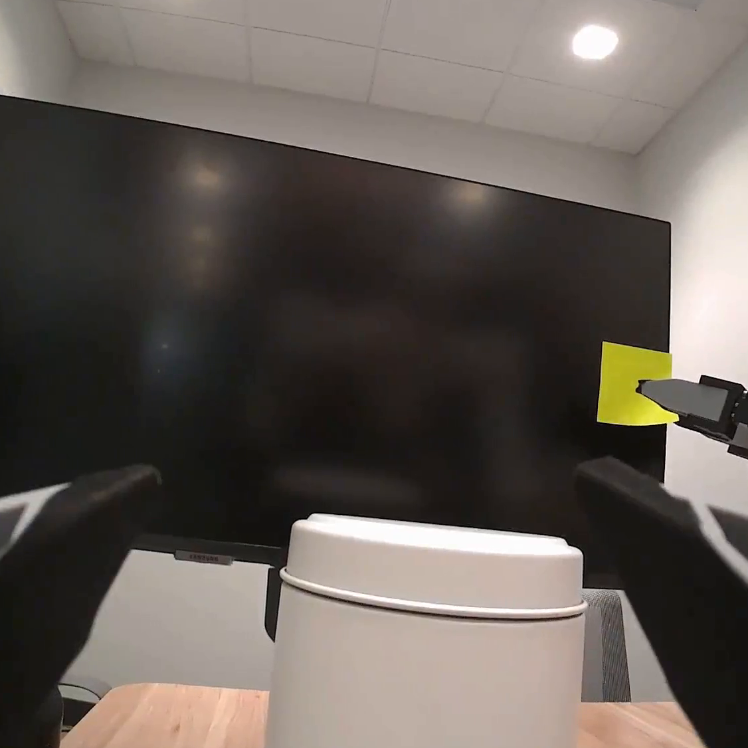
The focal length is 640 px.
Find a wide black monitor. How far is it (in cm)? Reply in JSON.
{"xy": [23, 293], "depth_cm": 51.0}
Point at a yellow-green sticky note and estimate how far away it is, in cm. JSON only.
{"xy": [625, 367], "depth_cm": 59.9}
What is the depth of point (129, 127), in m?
0.553
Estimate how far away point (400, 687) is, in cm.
27.6
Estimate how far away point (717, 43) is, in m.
2.610
